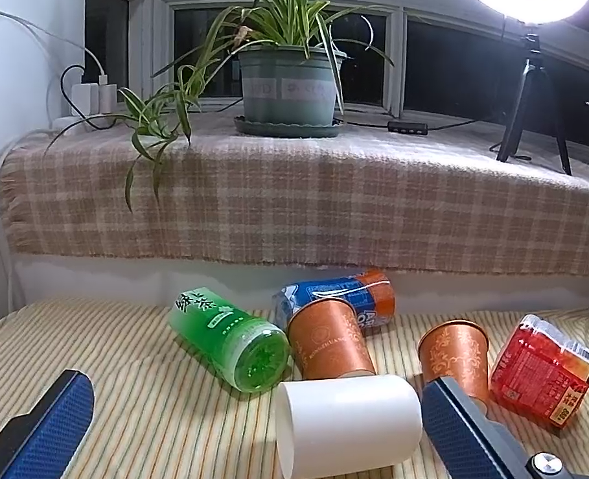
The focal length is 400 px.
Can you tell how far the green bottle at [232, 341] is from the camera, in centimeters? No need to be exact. 33
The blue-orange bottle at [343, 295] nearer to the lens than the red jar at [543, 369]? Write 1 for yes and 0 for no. 0
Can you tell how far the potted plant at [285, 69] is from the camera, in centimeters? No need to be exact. 48
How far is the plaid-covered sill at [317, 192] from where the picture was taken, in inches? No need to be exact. 17
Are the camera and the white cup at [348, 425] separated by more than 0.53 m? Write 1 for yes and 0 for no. 0
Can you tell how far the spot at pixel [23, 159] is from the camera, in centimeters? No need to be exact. 41
